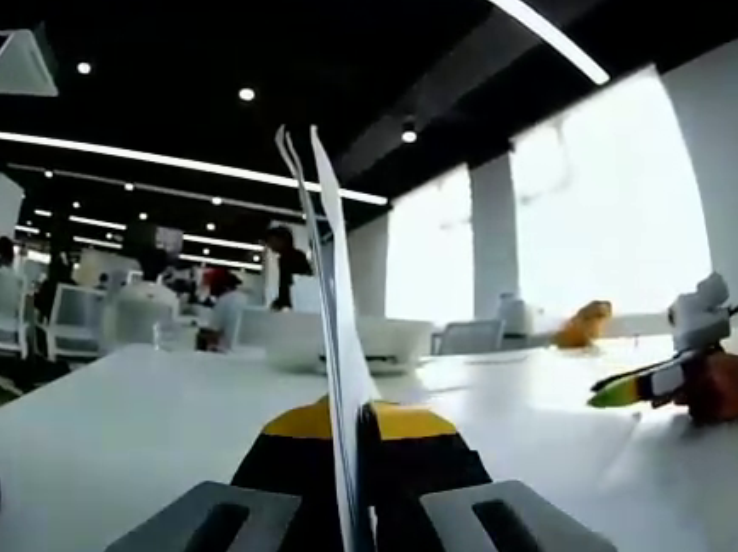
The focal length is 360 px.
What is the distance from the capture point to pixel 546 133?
9.452 ft

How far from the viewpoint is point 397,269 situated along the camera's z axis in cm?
498.6

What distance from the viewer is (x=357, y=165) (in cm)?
425.1

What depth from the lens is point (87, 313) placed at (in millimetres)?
1913

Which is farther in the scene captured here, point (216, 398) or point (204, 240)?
point (204, 240)

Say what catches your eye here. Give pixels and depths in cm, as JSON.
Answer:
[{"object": "white table", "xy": [99, 420], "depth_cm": 25.8}]

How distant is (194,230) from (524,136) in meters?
5.131

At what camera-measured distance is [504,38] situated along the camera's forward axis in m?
1.966

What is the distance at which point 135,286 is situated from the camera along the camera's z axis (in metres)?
2.114

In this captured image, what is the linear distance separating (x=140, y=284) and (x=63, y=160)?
12.361ft

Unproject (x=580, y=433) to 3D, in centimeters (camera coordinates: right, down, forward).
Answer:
(22.8, 17.8, 31.4)

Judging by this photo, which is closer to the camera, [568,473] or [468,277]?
[568,473]

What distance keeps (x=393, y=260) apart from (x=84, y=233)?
550.6 cm

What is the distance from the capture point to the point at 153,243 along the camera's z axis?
2.841 metres

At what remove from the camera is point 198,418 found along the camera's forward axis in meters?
0.353

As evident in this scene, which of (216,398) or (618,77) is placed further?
(618,77)

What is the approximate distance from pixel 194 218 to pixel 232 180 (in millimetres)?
1177

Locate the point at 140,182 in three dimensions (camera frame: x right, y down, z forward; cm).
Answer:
(-343.8, -131.6, 447.3)
